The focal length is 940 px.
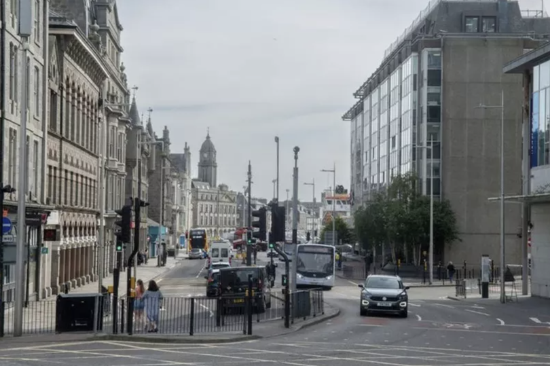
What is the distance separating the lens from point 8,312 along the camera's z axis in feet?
114

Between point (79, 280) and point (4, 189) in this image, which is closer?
point (4, 189)

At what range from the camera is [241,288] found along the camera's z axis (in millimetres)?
36562

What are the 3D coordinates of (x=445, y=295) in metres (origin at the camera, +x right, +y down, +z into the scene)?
(9.86, 6.49, 54.53)

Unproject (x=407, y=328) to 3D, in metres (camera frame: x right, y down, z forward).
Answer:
(4.24, 4.69, 30.20)

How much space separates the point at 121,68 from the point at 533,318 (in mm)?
48918

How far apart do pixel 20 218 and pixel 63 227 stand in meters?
27.6

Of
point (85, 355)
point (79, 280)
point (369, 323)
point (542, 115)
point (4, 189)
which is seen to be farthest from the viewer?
point (79, 280)

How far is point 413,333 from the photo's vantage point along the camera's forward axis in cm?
2844

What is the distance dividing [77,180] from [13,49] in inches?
812

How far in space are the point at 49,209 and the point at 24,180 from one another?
1842cm

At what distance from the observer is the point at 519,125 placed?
260 ft

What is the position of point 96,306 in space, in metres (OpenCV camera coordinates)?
(-4.82, 3.34, 25.42)

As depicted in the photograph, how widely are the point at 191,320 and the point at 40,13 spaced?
69.2 feet

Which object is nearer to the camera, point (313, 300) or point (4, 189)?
point (4, 189)

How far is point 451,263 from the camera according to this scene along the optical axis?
72.7 meters

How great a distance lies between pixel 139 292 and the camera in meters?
28.6

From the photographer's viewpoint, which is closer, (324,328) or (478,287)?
(324,328)

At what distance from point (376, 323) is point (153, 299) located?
30.0ft

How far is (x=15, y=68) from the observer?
3647cm

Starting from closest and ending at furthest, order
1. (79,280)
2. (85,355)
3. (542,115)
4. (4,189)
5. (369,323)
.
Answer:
(85,355) < (4,189) < (369,323) < (542,115) < (79,280)

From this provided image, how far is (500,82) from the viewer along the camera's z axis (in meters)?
79.8

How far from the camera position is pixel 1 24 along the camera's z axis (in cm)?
2966
